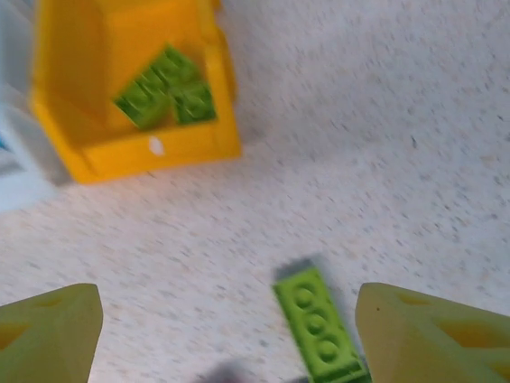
Question: The lime green plate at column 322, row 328, left or right of the fingertips, and how much?
Answer: Maybe 5.9 cm right.

Question: Does the TCP fall short of the lime green plate after 4 cm along its heading?
Answer: yep

Question: As the gripper's camera sees it, which way, up or down, to aim at the lime green plate?
Answer: Direction: down.

